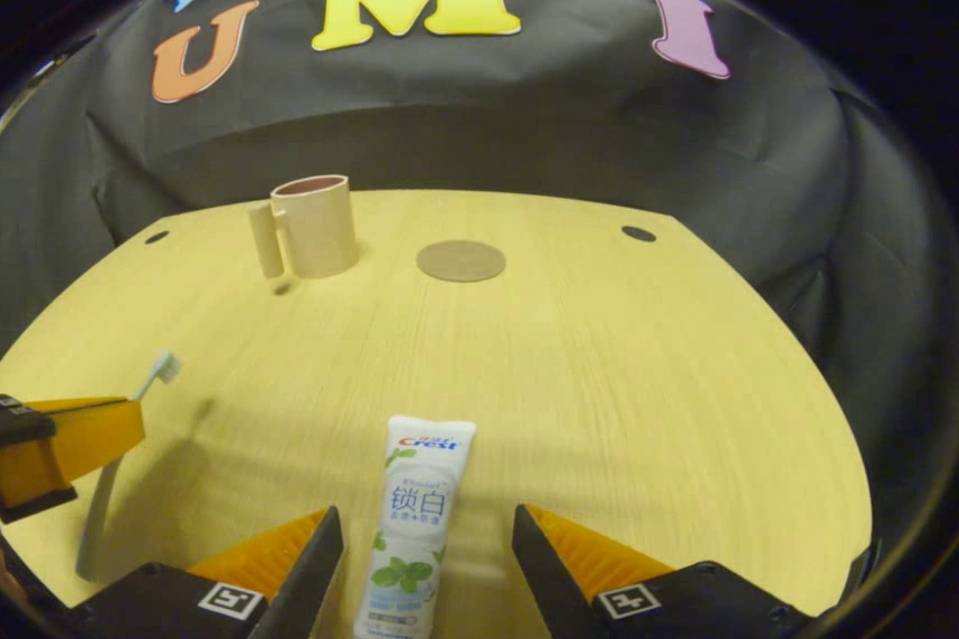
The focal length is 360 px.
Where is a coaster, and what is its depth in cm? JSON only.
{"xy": [457, 260], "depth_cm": 34.7}
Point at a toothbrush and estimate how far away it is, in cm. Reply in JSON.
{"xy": [164, 369], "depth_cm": 17.6}
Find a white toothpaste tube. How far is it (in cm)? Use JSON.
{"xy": [427, 447], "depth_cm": 18.2}
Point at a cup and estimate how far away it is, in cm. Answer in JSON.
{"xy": [309, 210], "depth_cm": 27.6}
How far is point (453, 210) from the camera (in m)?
0.461
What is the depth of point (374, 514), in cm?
16.2
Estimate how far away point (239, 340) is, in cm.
26.5
